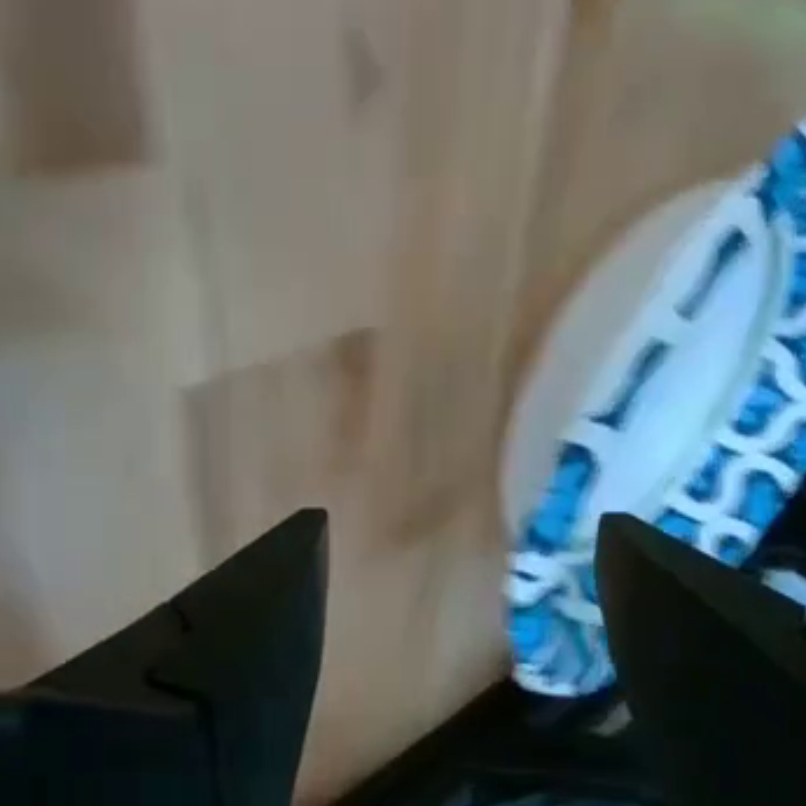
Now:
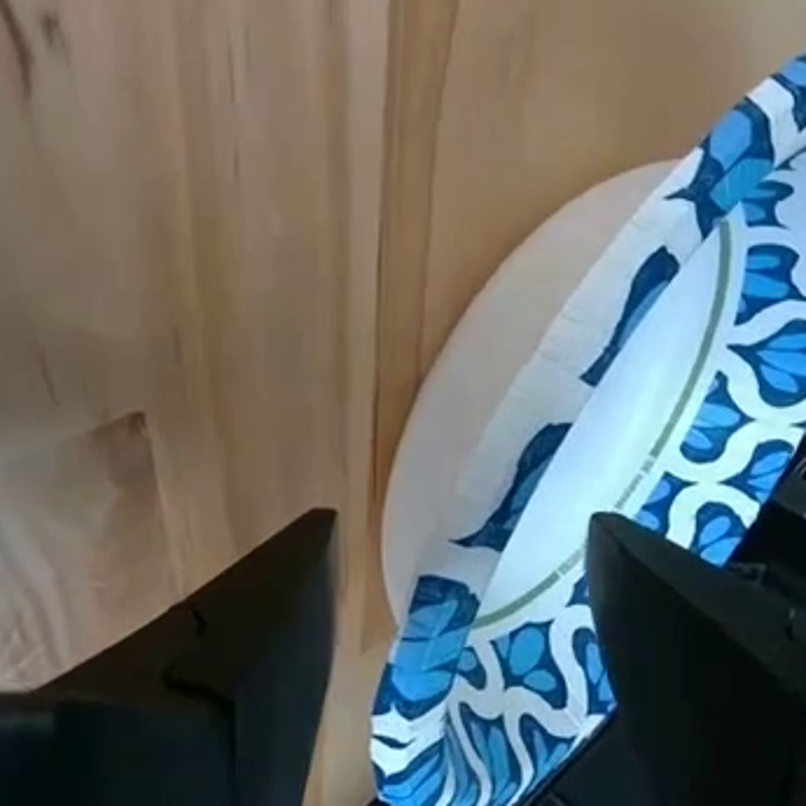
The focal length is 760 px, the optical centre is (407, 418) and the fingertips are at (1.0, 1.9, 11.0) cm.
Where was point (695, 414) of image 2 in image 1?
[744, 395]
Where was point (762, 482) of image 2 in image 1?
[800, 454]
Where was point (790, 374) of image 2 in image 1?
out of view
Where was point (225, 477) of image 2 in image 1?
[409, 384]
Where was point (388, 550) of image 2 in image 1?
[511, 472]
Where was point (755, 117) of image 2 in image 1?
[802, 143]
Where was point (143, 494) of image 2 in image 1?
[364, 385]
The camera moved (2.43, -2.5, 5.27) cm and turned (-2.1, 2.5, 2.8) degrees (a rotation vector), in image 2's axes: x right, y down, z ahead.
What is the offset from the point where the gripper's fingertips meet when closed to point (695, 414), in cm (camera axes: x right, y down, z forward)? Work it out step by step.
In image 1: (744, 395)
Lens distortion: small
Without the rotation = (744, 395) rotated by (2.1, -2.5, -2.8) degrees = (704, 352)
Disparity in y = 352 - 414 = -62 px
Pixels from centre = 352 - 418 = -66 px
Depth = (focal length * move down - pixels from centre * move ahead) / disparity = (760 * (-2.5) - (-66) * 5.27) / (-62) = (-1900 - (-347.82)) / (-62) = -1552.18 / (-62) = 25.0 cm
Right of the camera = (x - centre x) * depth / focal length = (695 - 407) * 25.0 / 760 = 9.5 cm
Down from the camera = (y - centre y) * depth / focal length = (414 - 418) * 25.0 / 760 = -0.1 cm
From the fingertips = (right, down, depth) - fingertips = (9.5, -0.1, 25.0) - (1.0, 1.9, 11.0) = (8.5, -2.0, 14.0) cm
Would the fingertips close on that exact spot? no
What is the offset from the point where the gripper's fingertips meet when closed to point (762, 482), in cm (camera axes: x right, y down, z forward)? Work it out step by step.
In image 1: (800, 454)
Lens distortion: small
Without the rotation = (800, 454) rotated by (2.1, -2.5, -2.8) degrees = (759, 408)
Disparity in y = 408 - 482 = -74 px
Pixels from centre = 408 - 418 = -10 px
Depth = (focal length * move down - pixels from centre * move ahead) / disparity = (760 * (-2.5) - (-10) * 5.27) / (-74) = (-1900 - (-52.7)) / (-74) = -1847.3 / (-74) = 25.0 cm
Right of the camera = (x - centre x) * depth / focal length = (762 - 407) * 25.0 / 760 = 11.7 cm
Down from the camera = (y - centre y) * depth / focal length = (482 - 418) * 25.0 / 760 = 2.1 cm
From the fingertips = (right, down, depth) - fingertips = (11.7, 2.1, 25.0) - (1.0, 1.9, 11.0) = (10.7, 0.2, 14.0) cm
Would the fingertips close on that exact spot? no
